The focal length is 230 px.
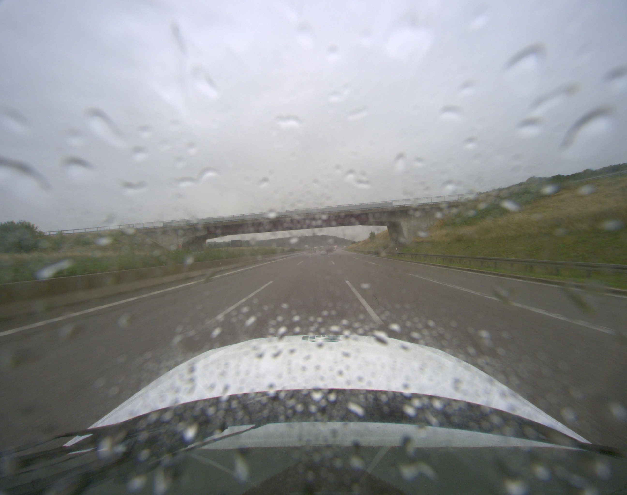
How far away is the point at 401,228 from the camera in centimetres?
4470

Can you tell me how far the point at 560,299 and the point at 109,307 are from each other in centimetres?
1257

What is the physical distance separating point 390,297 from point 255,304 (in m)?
3.90

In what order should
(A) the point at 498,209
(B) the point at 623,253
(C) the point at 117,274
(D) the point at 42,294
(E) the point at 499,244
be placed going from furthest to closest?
(A) the point at 498,209, (E) the point at 499,244, (B) the point at 623,253, (C) the point at 117,274, (D) the point at 42,294

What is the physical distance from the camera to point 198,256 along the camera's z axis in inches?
606

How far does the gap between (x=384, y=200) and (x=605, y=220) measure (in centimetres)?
3089

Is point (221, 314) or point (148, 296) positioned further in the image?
point (148, 296)

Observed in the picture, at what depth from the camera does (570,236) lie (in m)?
14.6

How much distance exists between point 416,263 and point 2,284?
23455mm

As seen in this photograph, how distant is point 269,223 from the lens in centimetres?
4825

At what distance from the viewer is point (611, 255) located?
450 inches

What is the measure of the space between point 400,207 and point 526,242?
26.4 metres

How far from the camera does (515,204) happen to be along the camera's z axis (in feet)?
101

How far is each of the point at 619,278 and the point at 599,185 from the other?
2692 cm

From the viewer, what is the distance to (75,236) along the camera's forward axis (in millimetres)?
47485

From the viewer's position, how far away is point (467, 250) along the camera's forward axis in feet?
75.4

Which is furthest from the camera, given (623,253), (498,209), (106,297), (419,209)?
(419,209)

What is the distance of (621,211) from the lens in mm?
12887

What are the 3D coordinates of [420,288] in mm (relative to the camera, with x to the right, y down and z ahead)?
(3724, 1531, 8545)

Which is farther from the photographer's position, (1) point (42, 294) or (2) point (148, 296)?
(2) point (148, 296)

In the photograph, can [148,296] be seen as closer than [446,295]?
No

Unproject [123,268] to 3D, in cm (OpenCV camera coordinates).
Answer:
(-806, 93, 969)

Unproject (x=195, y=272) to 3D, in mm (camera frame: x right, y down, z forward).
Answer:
(-6982, 1519, 13368)
